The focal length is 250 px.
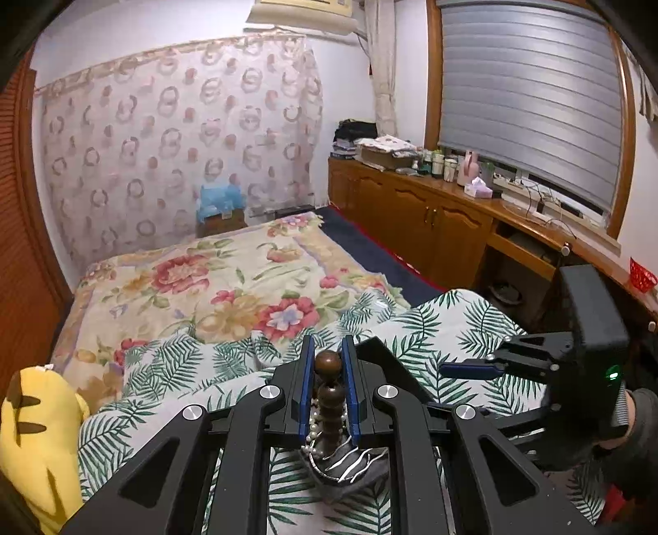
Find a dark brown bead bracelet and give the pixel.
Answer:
(329, 395)

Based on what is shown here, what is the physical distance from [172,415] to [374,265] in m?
0.909

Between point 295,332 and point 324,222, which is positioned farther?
point 324,222

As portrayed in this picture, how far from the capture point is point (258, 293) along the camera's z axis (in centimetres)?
85.4

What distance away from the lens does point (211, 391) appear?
25.2 cm

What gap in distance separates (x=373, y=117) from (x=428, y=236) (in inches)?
51.94

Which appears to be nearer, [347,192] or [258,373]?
[258,373]

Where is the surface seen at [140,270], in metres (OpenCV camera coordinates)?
(-0.865, -0.046, 0.924)

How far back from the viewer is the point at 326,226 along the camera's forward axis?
4.321ft

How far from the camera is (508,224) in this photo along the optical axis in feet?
3.211

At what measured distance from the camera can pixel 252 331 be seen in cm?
59.7

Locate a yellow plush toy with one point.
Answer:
[37, 428]

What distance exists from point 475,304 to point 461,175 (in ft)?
4.271

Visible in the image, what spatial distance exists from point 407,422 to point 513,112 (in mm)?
1828

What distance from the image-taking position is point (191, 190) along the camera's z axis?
1608mm

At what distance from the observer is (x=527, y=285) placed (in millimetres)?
1198

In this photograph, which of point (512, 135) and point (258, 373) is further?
point (512, 135)

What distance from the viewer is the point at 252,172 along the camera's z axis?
1789 mm

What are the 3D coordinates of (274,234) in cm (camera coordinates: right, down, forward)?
(-27.3, -22.6, 123.0)
